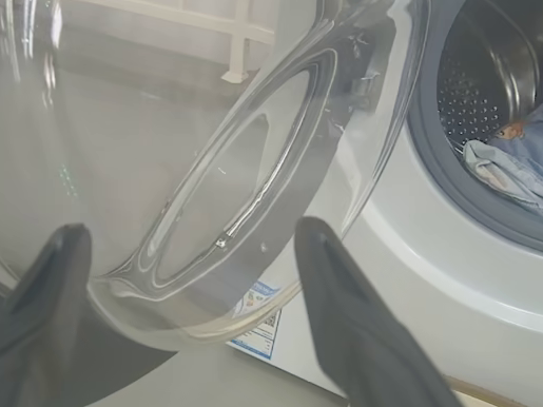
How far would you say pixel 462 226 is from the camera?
1.770 ft

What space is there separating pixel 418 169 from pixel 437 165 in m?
0.019

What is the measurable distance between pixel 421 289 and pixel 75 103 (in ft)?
1.462

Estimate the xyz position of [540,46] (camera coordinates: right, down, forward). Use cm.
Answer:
(37.1, -21.7, 74.1)

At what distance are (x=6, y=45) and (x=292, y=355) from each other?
56.5 centimetres

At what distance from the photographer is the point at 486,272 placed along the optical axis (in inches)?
21.69

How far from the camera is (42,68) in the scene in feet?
0.638

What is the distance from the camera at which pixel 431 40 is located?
47.1cm

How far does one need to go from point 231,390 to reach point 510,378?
0.322 meters

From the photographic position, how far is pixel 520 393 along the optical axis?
57.5 centimetres

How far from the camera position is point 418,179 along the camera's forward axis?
53.3 cm

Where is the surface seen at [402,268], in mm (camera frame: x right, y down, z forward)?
(136, 68, 560)

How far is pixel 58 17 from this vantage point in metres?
0.192

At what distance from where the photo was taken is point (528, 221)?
524 millimetres

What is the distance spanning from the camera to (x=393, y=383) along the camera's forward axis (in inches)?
2.73

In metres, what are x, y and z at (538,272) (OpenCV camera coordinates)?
(0.259, 0.067, 0.534)
